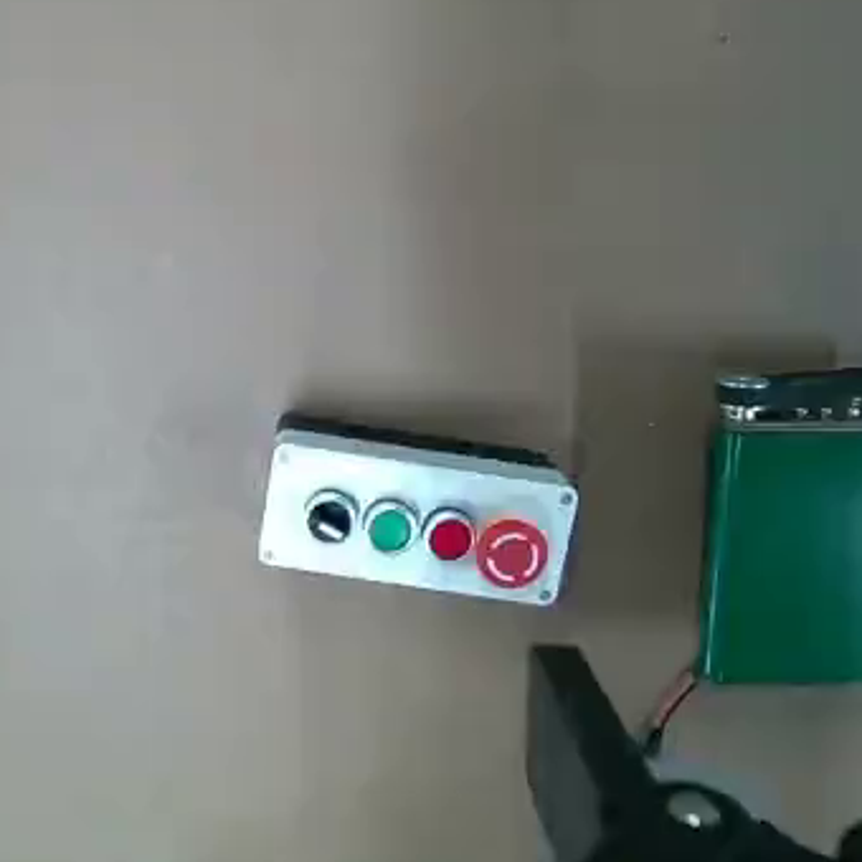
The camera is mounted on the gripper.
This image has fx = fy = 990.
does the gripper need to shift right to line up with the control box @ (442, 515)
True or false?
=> true
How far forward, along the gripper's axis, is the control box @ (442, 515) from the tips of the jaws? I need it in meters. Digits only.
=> 0.374
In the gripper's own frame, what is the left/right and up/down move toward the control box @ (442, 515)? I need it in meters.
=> right: 0.080, down: 0.093
